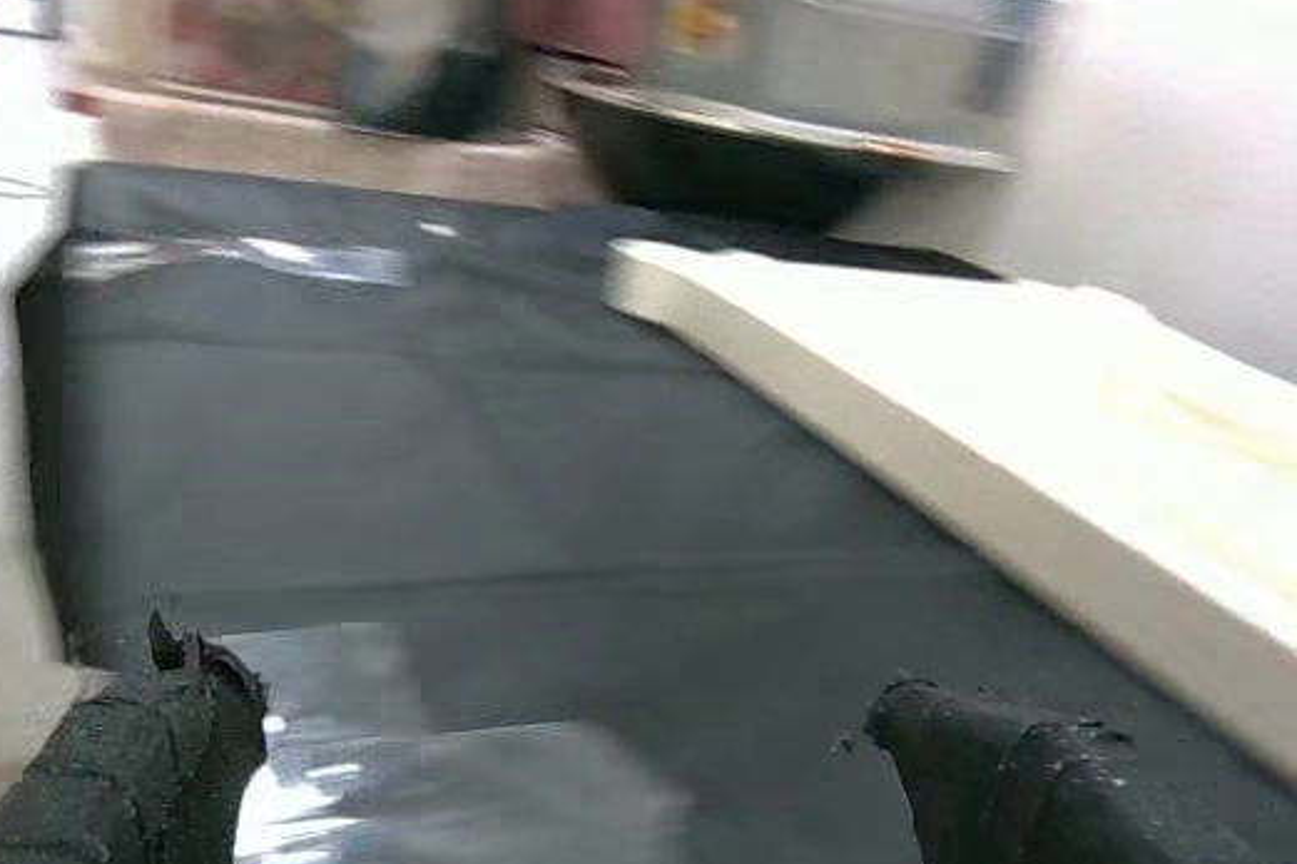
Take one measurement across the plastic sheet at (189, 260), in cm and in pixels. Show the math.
True size ≈ 19.2 cm
Endpoints: (65, 259), (409, 262)
Apparent size = √((409 - 65)² + (262 - 259)²) = 344 px
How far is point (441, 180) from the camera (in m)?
1.092
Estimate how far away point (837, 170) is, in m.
0.851
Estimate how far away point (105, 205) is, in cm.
60.9
